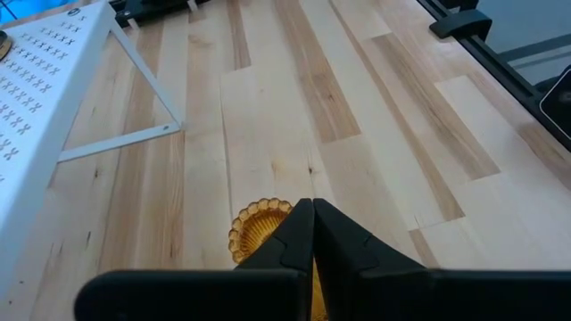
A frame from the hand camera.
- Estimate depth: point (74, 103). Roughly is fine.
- about 17 centimetres
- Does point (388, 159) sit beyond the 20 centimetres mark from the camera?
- yes
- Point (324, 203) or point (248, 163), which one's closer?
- point (324, 203)
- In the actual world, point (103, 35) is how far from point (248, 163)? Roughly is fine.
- about 16 centimetres
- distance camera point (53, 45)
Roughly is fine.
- about 20 centimetres
